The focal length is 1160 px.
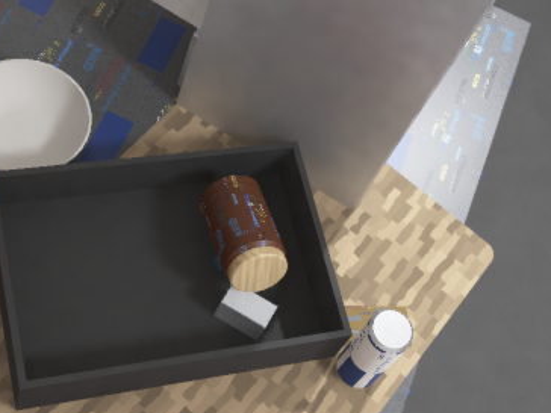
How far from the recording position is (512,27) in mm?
1727

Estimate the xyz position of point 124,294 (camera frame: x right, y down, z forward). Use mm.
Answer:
(-178, 104, 1381)

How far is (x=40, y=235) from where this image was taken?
138.8 centimetres

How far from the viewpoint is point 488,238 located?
2572mm

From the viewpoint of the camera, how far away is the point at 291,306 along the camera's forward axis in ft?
4.682

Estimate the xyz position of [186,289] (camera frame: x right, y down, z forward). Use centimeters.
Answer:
(-10.7, 10.0, 140.3)

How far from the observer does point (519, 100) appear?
2.772 m

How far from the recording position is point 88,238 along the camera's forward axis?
1.402 meters

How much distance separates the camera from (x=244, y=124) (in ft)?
4.866

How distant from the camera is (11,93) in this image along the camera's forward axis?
1.456m

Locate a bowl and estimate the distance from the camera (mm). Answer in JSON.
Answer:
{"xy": [21, 115], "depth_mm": 1453}

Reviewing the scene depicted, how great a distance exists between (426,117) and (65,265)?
0.549 metres
